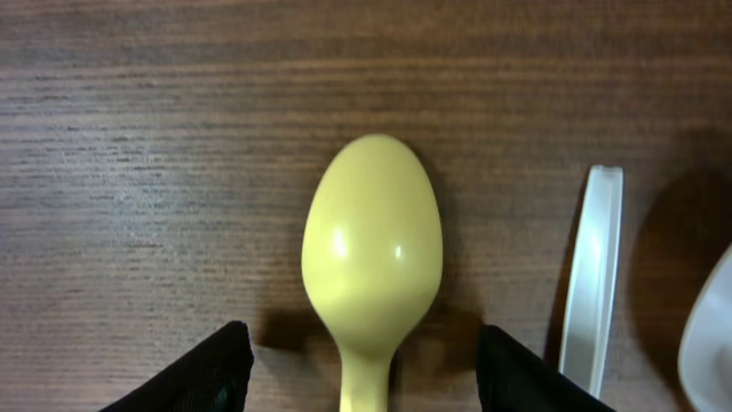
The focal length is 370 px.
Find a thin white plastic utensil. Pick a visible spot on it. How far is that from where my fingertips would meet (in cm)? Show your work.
Where the fingertips would meet: at (361, 341), depth ≈ 9.5 cm
Thin white plastic utensil: at (588, 313), depth ≈ 9.5 cm
Forward = object depth - fingertip depth = 9.5 - 9.5 = 0.0 cm
Right of the fingertips ≈ 5.9 cm
Down from the fingertips ≈ -0.7 cm
Straight-line distance = sqrt(forward^2 + right^2 + down^2) = sqrt(0.0^2 + 5.9^2 + (-0.7)^2) = 5.9 cm
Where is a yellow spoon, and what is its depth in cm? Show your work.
Pixel: (372, 242)
Edges: (303, 273), (440, 273)
Size in the image = 440 - 303 = 137 px
Actual size ≈ 3.3 cm
Distance = focal length * actual size / size in the image = 370 * 3.3 / 137 = 8.9 cm
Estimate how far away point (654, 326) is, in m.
0.096
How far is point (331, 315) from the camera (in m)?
0.088
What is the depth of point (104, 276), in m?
0.103
